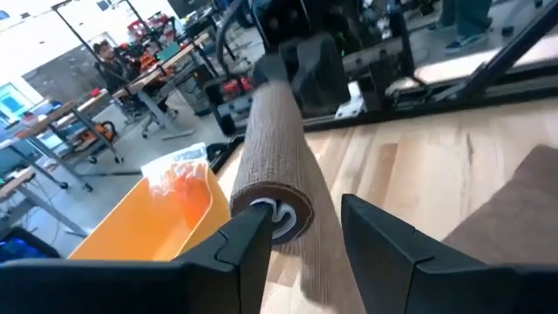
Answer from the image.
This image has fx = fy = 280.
The camera is separated from the spot at pixel (115, 30) by 392.2cm.
Of the spot at pixel (445, 105) and the spot at pixel (212, 155), the camera is closer to the spot at pixel (445, 105).
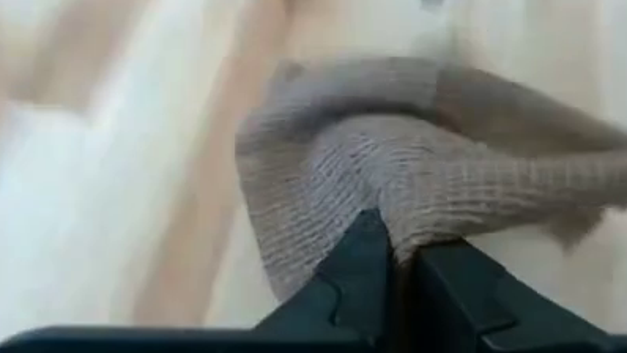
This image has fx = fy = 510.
The camera is separated from the spot at pixel (561, 35) by 29.5cm.
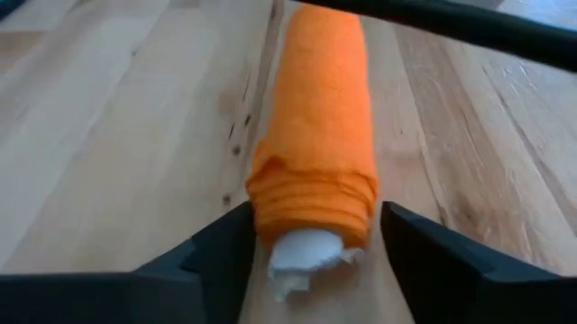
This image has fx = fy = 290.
The camera is separated from the spot at pixel (396, 148) by 13.7cm.
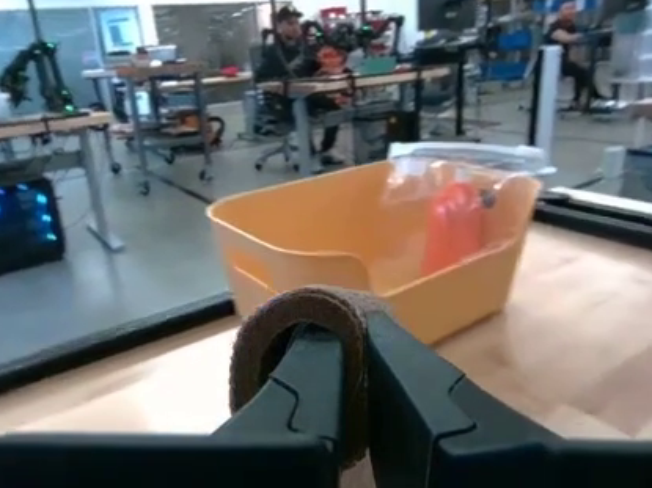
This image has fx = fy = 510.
The camera is separated from the spot at pixel (555, 287) by 53.3cm.
